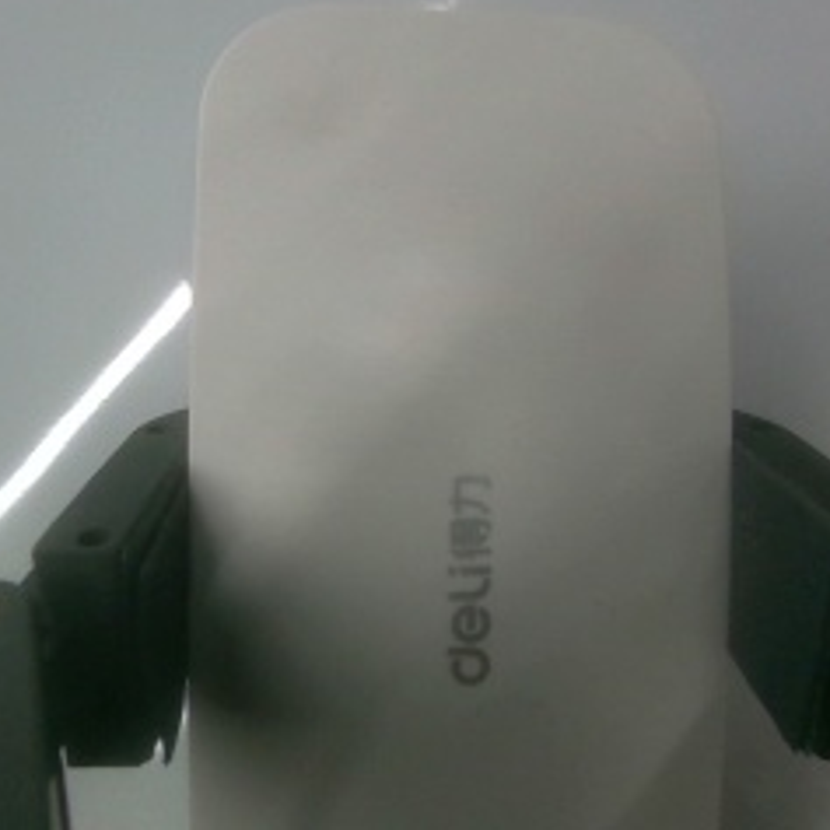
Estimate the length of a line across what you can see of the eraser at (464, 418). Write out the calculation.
Actual size ≈ 6.1 cm
Edges: (190, 418), (730, 418)
Apparent size = 730 − 190 = 540 px
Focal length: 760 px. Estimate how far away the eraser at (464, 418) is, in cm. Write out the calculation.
Distance from the camera = focal length × actual size ÷ apparent size = 760 × 6.1 ÷ 540 = 8.6 cm
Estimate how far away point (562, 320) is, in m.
0.08
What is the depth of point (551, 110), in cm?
8.5
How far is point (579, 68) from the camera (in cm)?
8.5
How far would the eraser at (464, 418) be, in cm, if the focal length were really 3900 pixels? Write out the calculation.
Distance from the camera = focal length × actual size ÷ apparent size = 3900 × 6.1 ÷ 540 = 44.1 cm
